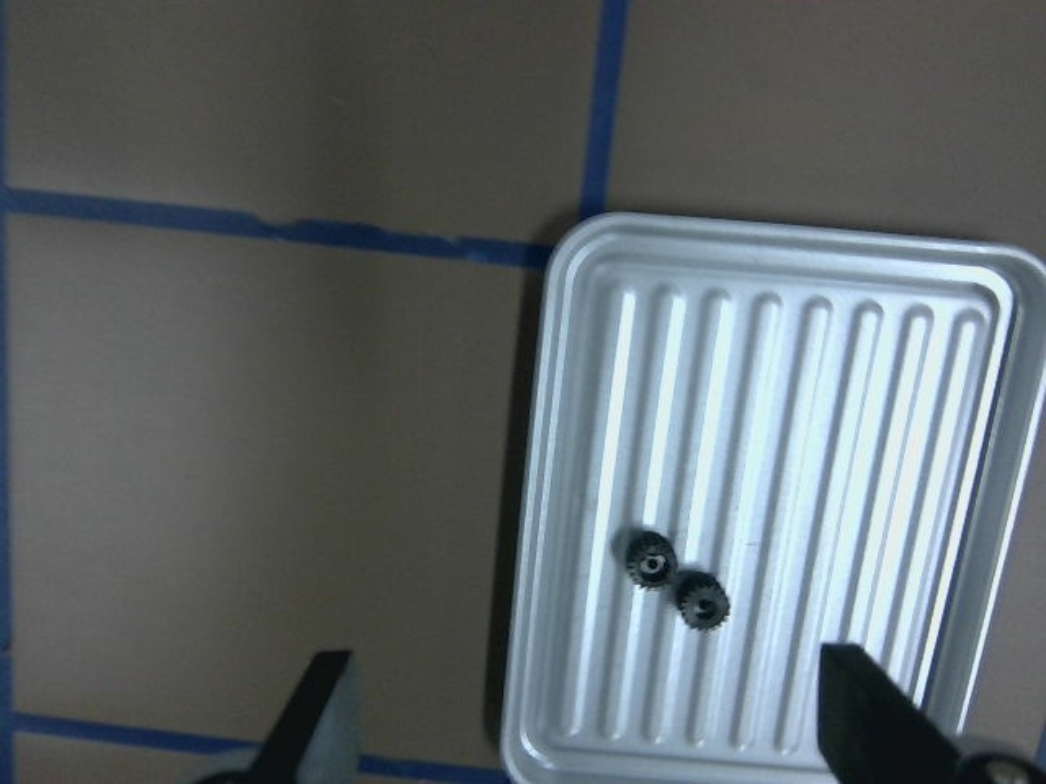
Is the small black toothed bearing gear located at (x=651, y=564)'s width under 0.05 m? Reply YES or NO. YES.
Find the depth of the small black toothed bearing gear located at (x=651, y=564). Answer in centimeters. 32.0 cm.
